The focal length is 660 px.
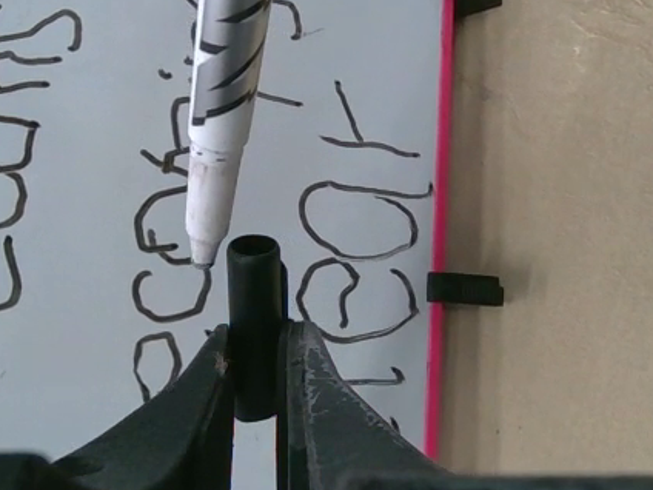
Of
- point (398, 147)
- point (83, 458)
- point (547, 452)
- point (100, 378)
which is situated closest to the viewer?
point (83, 458)

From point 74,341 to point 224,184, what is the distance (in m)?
0.17

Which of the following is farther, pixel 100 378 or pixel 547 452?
pixel 547 452

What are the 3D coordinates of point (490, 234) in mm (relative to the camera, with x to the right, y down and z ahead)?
(78, -5, 317)

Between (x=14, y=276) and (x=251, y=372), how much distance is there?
0.523ft

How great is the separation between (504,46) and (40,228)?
23.6 cm

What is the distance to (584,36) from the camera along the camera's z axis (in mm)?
309

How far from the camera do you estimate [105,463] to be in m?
0.07

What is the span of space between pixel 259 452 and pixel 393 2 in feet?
0.71

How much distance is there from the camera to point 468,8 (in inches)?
13.47

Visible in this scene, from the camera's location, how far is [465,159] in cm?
33.4

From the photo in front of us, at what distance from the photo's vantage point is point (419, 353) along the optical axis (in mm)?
287

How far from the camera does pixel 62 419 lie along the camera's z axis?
247 mm

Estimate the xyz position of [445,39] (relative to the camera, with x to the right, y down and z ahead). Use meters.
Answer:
(0.058, -0.101, 0.323)

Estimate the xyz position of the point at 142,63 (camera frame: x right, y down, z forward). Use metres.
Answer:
(-0.080, -0.079, 0.283)

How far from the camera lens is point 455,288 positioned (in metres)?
0.28

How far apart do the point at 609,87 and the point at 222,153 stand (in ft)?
0.81

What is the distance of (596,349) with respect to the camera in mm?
276

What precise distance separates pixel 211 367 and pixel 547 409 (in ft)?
0.69

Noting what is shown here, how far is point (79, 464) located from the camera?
0.07m

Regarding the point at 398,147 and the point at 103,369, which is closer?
the point at 103,369

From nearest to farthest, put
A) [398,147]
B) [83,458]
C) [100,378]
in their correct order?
[83,458]
[100,378]
[398,147]

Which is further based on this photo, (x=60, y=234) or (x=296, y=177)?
(x=296, y=177)
